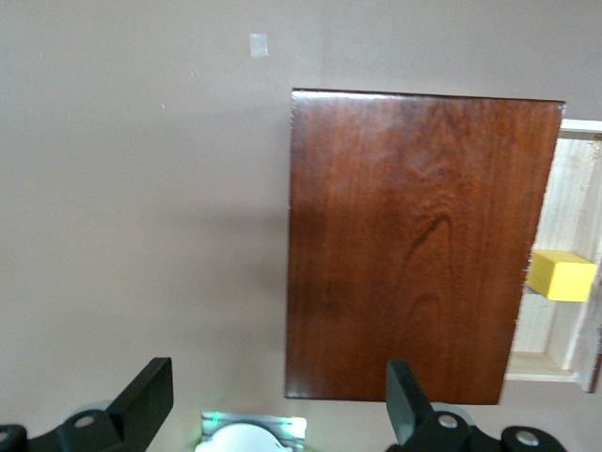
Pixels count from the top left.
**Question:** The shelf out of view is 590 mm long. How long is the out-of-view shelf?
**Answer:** 590 mm long.

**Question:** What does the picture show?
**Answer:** A glossy dark wooden cabinet or box, with a yellow block in a pale wooden compartment on its right side, sits on a plain beige-grey surface with black gripper fingers at the bottom edge.

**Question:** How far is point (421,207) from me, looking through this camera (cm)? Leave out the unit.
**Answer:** 36.5

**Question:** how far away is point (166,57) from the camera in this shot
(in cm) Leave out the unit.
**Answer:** 52.1

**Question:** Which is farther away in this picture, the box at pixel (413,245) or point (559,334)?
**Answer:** point (559,334)

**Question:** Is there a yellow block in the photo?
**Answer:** Yes, there is.

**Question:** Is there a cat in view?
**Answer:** No, there is no cat in view.

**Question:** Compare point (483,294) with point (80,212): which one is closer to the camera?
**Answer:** point (483,294)

